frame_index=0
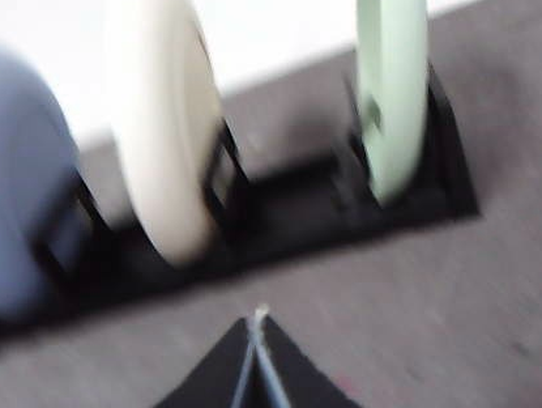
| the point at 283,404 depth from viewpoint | 8.9cm. |
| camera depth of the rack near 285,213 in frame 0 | 47.0cm. |
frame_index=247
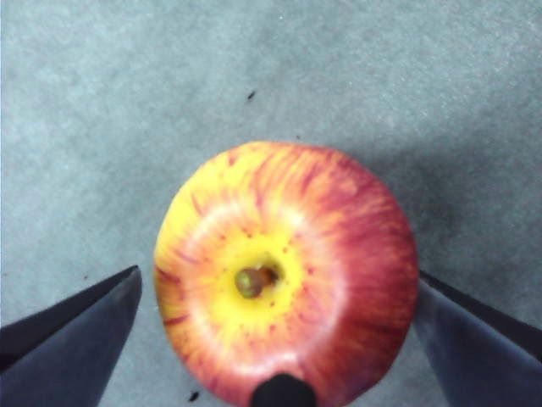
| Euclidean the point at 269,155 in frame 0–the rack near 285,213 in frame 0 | 13.0cm. |
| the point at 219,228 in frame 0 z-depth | 42.7cm. |
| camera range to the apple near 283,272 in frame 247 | 9.2cm. |
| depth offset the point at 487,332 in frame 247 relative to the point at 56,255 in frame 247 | -7.8cm. |
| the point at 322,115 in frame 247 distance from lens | 15.4cm. |
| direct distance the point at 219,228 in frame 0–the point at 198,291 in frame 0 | 5.2cm. |
